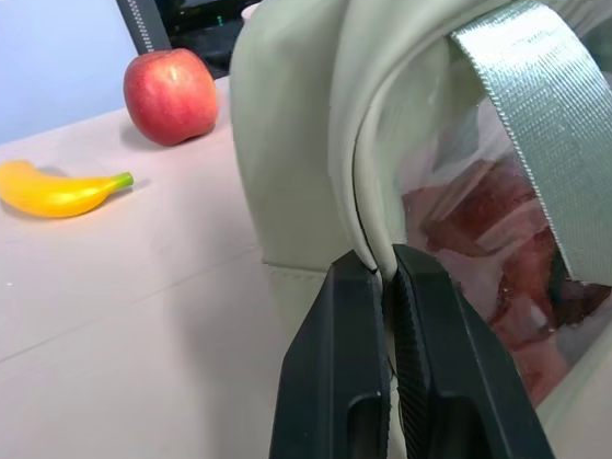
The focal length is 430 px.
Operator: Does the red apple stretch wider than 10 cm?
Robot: no
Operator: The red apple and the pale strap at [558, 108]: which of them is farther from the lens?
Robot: the red apple
